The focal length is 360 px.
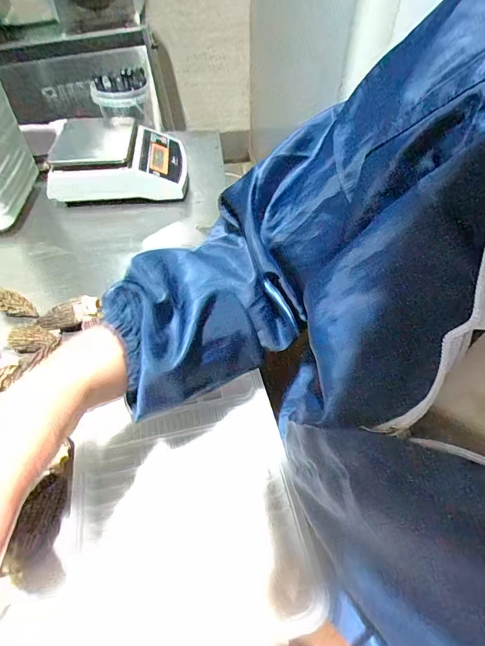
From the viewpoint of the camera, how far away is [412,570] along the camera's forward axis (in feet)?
0.577

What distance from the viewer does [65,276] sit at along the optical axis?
0.577 m

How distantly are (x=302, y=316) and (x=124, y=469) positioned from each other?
0.802ft

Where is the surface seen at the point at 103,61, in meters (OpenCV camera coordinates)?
(-0.466, -0.875, 1.213)

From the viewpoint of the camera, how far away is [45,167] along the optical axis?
2.503ft

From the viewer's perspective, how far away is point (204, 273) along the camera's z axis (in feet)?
0.955

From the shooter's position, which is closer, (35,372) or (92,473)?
(35,372)

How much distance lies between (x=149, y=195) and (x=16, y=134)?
29.0 cm

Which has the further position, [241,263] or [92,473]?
[92,473]

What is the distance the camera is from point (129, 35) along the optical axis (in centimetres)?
119.2

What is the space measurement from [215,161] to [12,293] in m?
0.641

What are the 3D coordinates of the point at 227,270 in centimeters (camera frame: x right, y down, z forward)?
(-1.2, -4.4, 30.4)

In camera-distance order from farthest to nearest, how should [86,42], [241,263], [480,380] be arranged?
[86,42] → [241,263] → [480,380]

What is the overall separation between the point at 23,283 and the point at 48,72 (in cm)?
118.9

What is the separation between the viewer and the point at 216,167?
981 millimetres

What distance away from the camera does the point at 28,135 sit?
33.26 inches

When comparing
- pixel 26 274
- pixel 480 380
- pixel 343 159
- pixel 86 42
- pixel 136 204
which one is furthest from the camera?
pixel 86 42

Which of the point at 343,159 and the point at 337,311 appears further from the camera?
the point at 343,159

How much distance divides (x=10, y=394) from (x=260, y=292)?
7.74 inches

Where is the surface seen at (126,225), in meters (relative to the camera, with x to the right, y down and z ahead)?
(-0.224, -0.187, 0.698)

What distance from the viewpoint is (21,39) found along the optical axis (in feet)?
3.961

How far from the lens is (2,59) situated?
51.05 inches

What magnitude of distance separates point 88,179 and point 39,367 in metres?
0.514
